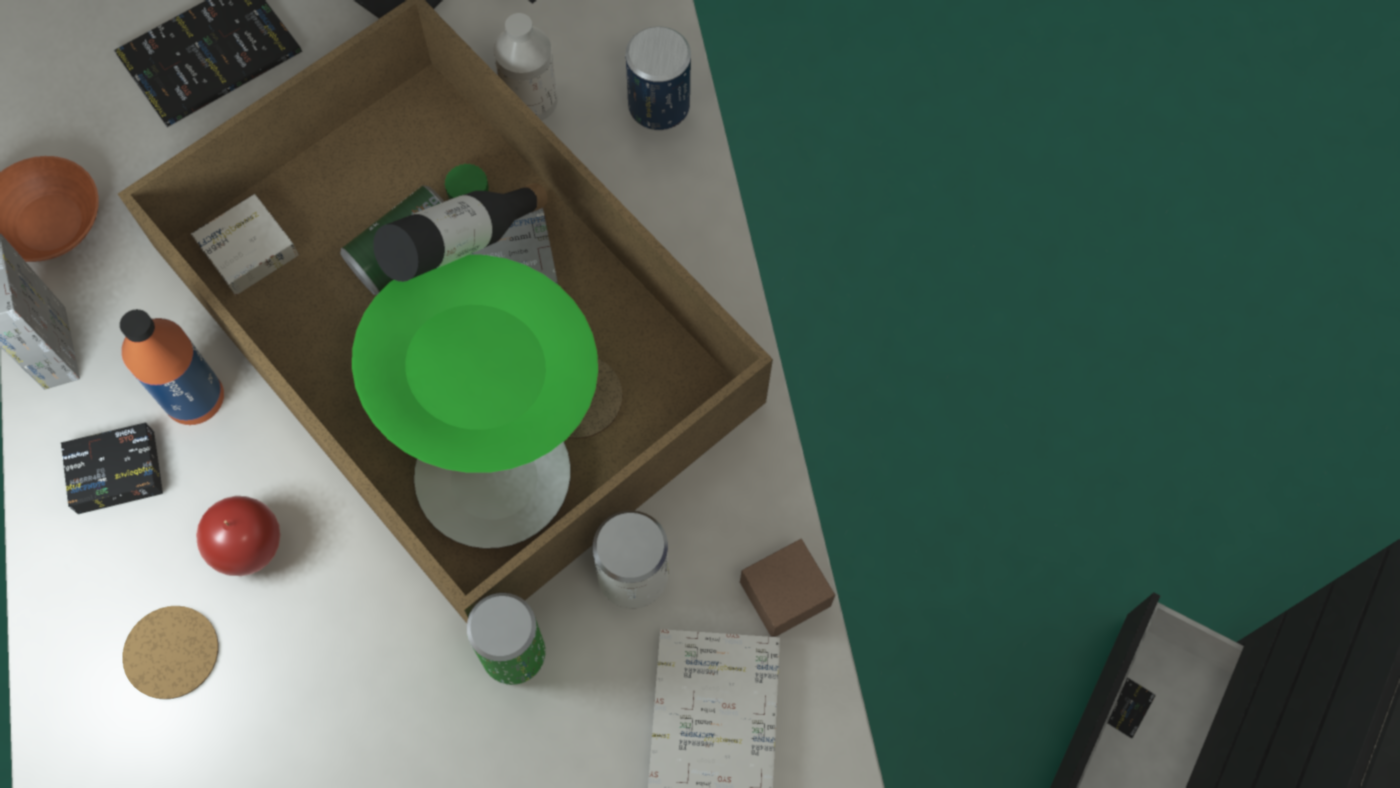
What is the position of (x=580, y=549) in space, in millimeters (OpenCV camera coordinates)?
(-125, 162, 1546)

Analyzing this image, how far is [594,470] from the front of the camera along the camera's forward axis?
159.5 centimetres

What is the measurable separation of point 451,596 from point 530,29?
633mm

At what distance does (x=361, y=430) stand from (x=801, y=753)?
1.907ft

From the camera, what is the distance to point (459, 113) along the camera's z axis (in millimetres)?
1762

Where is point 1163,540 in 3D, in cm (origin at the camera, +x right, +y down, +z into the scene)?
(79.9, 25.3, 255.6)

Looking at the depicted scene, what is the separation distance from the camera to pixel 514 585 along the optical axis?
4.835 feet

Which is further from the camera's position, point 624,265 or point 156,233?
point 624,265

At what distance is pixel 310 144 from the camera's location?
1738 millimetres

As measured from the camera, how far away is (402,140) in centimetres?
174.6

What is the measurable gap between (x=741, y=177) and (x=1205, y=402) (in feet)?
3.096

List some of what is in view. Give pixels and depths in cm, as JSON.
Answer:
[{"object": "bowl", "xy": [46, 206], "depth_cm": 170.4}, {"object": "cap", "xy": [465, 180], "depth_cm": 171.0}]

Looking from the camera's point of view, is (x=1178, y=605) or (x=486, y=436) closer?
(x=486, y=436)

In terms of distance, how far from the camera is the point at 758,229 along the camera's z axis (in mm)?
2772

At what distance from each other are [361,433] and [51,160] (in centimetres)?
49.2

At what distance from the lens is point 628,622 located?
1.536 m

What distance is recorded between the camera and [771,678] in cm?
150.0

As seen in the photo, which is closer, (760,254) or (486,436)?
(486,436)
